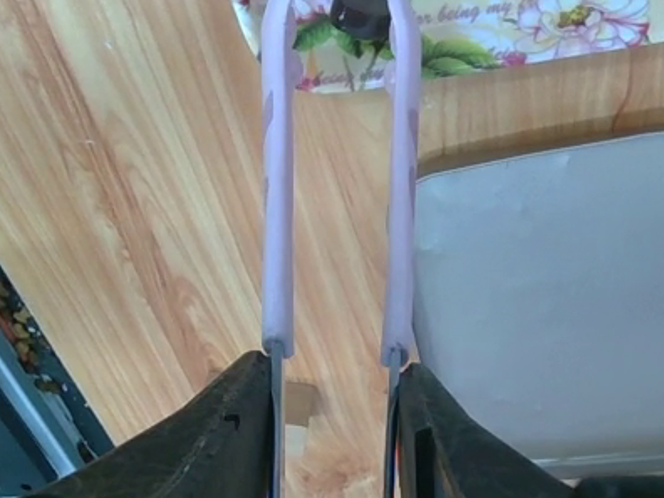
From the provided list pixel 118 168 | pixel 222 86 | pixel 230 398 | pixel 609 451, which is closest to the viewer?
pixel 230 398

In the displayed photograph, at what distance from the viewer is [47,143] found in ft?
0.880

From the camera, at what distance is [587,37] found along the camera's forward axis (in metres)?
0.209

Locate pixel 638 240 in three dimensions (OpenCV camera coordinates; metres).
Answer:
(0.115, -0.003, 0.266)

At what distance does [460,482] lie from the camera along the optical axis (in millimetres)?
80

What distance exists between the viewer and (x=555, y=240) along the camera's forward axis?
0.270 m

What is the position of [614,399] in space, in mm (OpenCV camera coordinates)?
(130, 69, 321)

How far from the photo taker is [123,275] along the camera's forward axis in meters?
0.305

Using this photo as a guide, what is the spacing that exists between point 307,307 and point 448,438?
0.211 m

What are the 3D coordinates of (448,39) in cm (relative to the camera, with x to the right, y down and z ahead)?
(3.6, -6.3, 22.0)

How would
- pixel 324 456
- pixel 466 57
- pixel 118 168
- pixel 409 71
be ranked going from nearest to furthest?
pixel 409 71 < pixel 466 57 < pixel 118 168 < pixel 324 456

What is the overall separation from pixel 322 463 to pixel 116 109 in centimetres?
21.2

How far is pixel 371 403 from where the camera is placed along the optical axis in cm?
34.0

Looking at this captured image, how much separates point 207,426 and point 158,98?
0.172m

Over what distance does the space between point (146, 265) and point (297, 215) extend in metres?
0.070

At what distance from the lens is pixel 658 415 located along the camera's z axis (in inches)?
12.78

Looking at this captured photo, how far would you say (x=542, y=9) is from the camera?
0.215 metres

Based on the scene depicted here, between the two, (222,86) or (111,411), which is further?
(111,411)

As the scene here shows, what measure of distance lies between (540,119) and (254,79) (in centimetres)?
9.7

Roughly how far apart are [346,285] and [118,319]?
10.5 cm

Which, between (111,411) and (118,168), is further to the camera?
(111,411)

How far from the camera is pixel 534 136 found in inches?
9.67

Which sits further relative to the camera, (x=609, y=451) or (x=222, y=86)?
(x=609, y=451)
